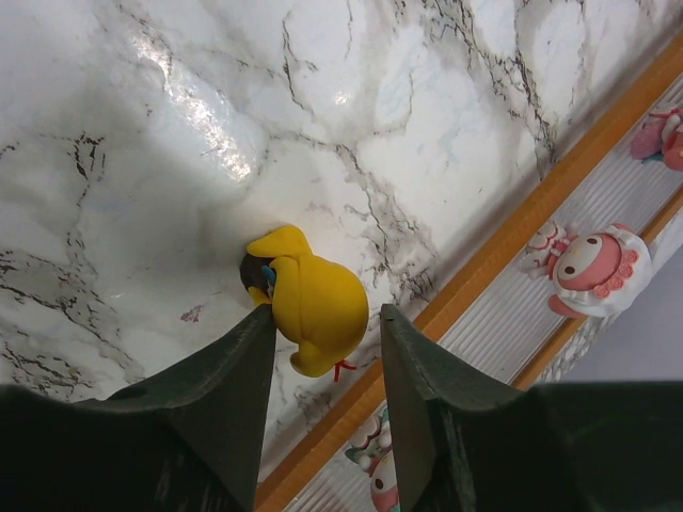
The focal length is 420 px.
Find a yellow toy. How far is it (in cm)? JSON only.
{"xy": [315, 304], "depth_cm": 13.7}
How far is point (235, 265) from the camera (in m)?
0.17
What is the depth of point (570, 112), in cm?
25.3
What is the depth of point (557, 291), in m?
0.23
